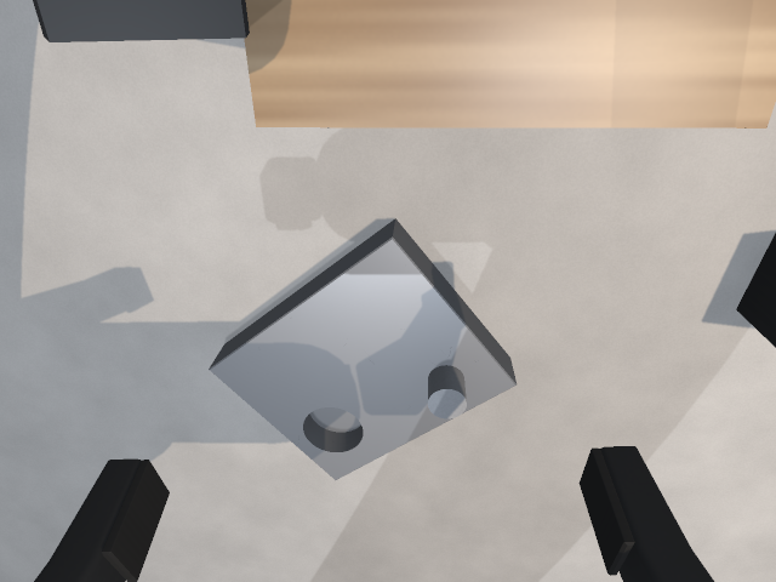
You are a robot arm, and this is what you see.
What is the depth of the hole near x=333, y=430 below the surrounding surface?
1.3 cm
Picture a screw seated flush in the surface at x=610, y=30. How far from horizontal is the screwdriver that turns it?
90 deg
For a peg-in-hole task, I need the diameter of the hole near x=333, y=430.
2.7 cm
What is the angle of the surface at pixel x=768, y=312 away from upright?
0 deg
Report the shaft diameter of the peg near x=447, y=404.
1.5 cm
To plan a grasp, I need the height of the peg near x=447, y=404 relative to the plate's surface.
1.5 cm
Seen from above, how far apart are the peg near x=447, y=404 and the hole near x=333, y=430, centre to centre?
5.7 cm
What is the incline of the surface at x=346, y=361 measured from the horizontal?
0 deg
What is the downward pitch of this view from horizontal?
61 deg
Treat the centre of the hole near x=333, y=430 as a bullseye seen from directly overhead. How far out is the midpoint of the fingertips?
7.5 cm
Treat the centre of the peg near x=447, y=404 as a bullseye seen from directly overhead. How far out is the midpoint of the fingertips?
4.5 cm
